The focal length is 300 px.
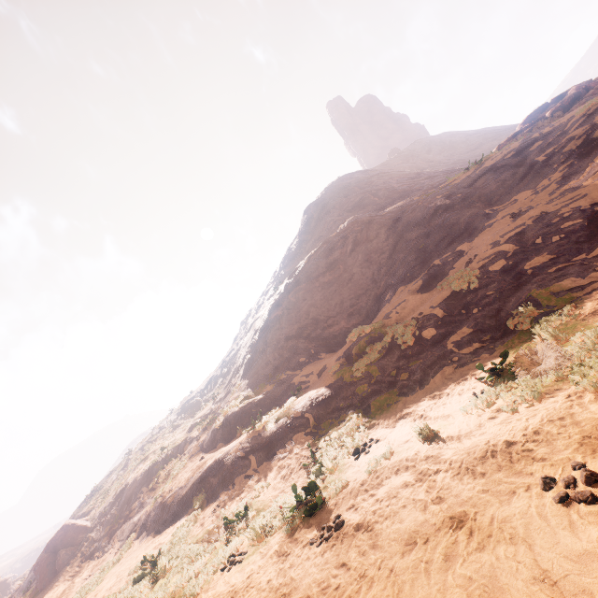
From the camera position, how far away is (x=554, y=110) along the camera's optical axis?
834 inches

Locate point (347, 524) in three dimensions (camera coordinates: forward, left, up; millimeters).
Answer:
(5336, -859, -4027)

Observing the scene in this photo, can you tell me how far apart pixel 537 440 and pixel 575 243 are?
6856mm

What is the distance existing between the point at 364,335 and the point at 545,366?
25.4ft

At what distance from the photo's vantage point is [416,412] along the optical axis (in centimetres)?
792

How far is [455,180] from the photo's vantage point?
1850cm

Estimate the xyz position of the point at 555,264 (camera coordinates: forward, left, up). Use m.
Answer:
(8.14, -6.98, 0.93)

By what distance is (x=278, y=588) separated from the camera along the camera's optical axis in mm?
4930

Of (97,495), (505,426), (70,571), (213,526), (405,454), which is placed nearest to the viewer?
(505,426)

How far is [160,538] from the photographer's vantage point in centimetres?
1294

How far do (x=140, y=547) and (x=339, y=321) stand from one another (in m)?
15.0

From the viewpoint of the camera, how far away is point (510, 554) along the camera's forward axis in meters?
2.98

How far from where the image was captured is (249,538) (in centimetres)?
699

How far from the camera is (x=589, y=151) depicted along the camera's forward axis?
10.9m

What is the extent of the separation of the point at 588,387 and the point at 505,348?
10.8 feet

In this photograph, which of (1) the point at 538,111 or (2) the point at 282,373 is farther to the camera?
(1) the point at 538,111

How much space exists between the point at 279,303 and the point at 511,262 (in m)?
15.9

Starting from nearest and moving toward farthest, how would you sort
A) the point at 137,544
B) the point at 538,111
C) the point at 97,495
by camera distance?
the point at 137,544 → the point at 538,111 → the point at 97,495

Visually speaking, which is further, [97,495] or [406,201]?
[97,495]

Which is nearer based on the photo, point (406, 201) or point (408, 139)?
point (406, 201)

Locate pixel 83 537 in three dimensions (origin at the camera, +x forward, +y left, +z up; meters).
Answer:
(22.50, 16.21, -17.96)

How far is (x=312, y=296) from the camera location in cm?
2103

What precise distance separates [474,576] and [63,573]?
1139 inches
